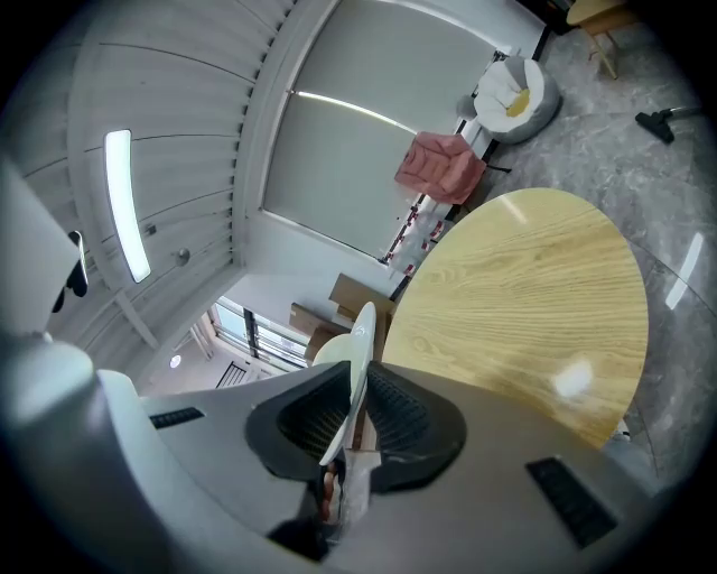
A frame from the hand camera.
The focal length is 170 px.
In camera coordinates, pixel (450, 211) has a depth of 5.7 feet.
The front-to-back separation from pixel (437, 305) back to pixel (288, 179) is 5.4 feet.
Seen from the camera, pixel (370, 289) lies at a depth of 8.5 feet.
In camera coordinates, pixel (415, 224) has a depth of 6.0 feet.
